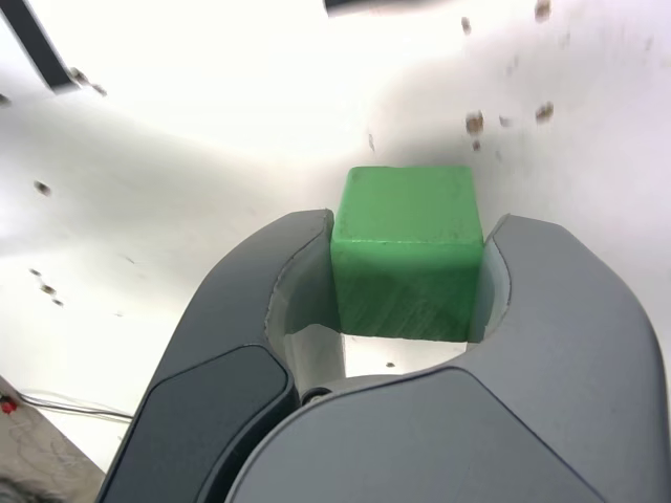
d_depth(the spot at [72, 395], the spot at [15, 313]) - 0.080 m
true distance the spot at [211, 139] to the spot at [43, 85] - 0.112 m
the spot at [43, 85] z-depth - 0.264 m
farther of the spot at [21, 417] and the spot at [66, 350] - the spot at [21, 417]
